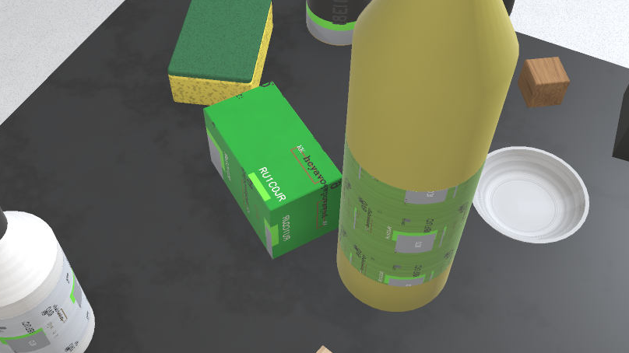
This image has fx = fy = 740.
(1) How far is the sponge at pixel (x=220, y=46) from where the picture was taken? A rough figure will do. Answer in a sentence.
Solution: Seen from the camera, the sponge at pixel (x=220, y=46) lies at a depth of 662 mm.
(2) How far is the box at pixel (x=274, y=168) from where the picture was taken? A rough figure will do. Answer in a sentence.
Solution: Seen from the camera, the box at pixel (x=274, y=168) lies at a depth of 547 mm.
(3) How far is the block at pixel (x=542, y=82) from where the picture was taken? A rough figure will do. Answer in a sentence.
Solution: Seen from the camera, the block at pixel (x=542, y=82) lies at a depth of 654 mm.
